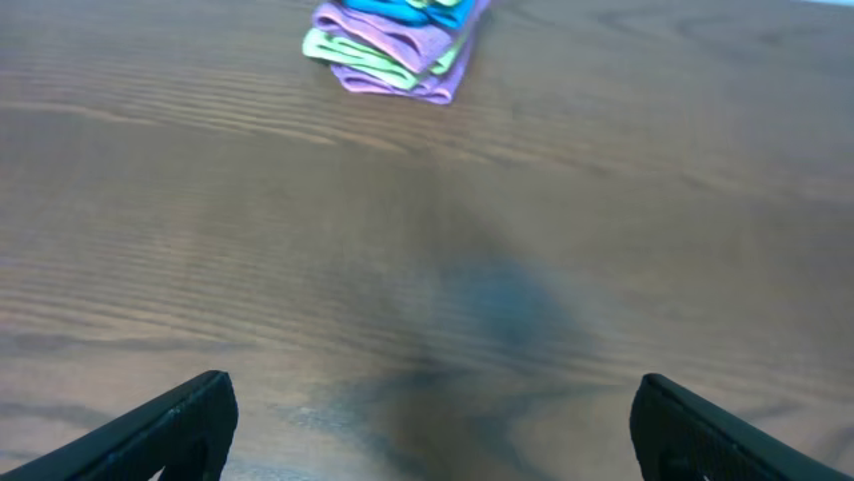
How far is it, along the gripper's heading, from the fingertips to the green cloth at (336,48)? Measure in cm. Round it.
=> 35 cm
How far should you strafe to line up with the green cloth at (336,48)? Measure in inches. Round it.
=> 3 in to the left
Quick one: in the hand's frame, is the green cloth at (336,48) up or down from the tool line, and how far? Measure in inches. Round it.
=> 2 in up
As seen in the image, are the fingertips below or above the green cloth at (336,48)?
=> below
